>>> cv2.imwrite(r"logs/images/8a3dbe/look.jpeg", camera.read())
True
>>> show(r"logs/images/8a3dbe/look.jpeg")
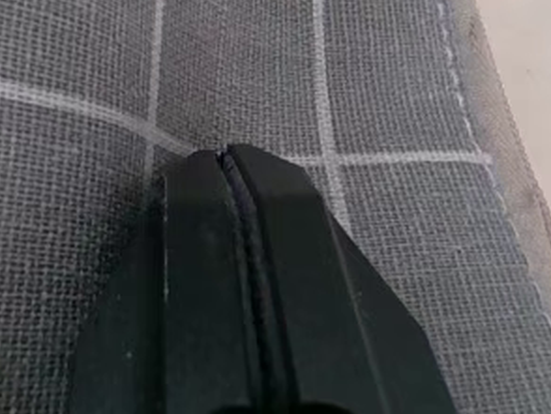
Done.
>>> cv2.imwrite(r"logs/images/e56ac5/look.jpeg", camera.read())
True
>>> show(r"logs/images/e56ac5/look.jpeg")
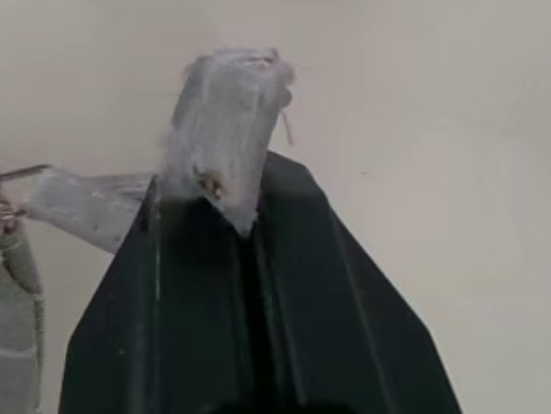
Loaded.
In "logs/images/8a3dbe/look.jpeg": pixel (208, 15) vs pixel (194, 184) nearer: Pixel (194, 184)
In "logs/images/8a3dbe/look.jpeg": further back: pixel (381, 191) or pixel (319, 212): Pixel (381, 191)
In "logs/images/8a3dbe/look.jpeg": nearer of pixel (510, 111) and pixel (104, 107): Pixel (104, 107)
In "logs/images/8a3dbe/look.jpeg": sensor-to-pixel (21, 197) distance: 79 mm
